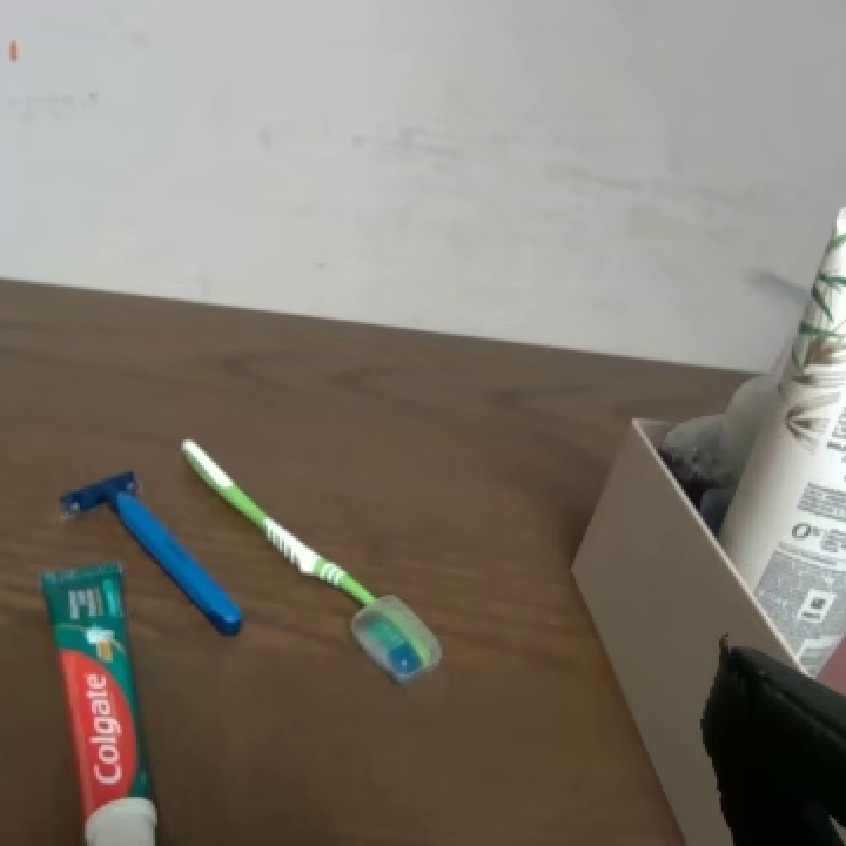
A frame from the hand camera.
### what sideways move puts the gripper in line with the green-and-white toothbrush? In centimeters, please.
right 2.4 cm

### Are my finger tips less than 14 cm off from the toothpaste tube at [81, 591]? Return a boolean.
false

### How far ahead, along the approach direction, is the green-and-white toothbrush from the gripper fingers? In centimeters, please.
17.9 cm

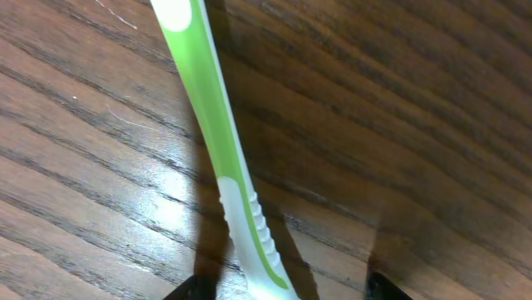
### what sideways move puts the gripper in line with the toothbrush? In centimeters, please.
left 1.8 cm

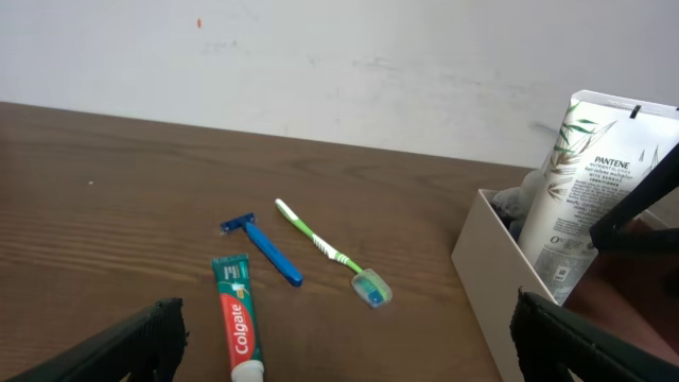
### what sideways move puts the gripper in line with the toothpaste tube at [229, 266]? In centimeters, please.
left 10.5 cm

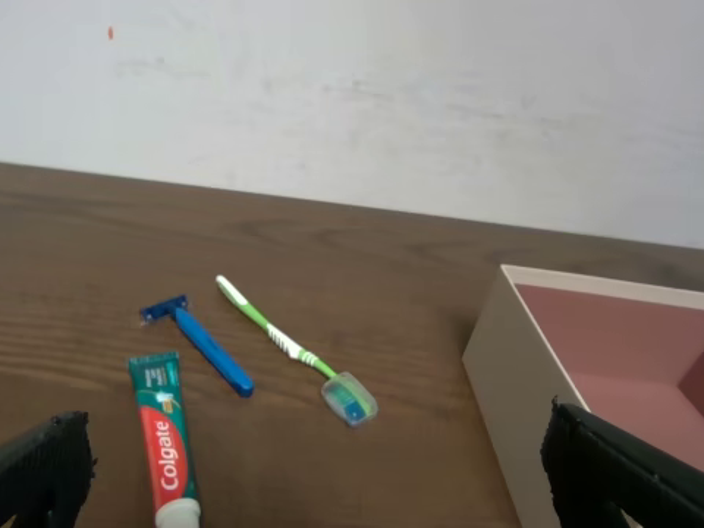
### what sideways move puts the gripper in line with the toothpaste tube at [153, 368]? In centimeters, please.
left 10.4 cm

